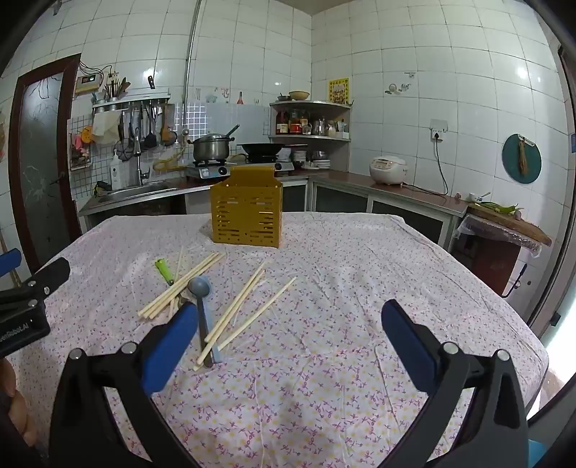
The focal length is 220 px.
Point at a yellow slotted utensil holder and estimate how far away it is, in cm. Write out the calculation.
Pixel: (247, 219)
Edges: (210, 203), (282, 207)
Span in pixels = sqrt((282 - 210)^2 + (207 - 203)^2) = 72 px
Physical span: about 15.6 cm
Depth = focal length * physical span / span in pixels = 220 * 15.6 / 72 = 47.7 cm
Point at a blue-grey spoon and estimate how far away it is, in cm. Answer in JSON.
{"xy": [200, 288], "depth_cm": 31.6}
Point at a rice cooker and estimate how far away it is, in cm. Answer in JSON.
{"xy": [388, 169], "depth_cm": 134.6}
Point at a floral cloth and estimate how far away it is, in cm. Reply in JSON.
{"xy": [342, 273], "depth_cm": 39.2}
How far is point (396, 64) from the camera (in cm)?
128.6
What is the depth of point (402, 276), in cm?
38.1
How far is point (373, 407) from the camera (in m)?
0.16
